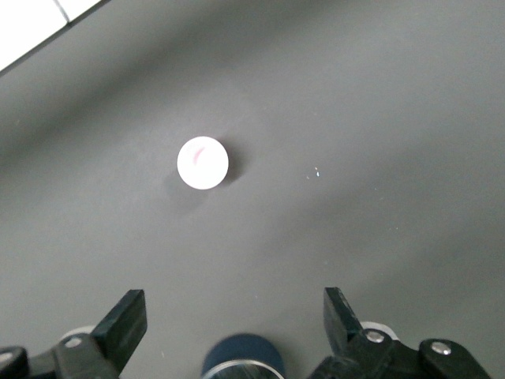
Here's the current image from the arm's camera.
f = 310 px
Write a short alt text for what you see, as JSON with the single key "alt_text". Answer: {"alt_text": "A small round white object on a plain grey surface, with a dark blue rounded object between two black gripper fingers at the bottom edge."}
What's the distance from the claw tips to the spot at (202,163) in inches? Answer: 13.5 inches
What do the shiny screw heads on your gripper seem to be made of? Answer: They seem to be made of metal.
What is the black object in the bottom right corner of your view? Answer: It is one of the fingers of my gripper.
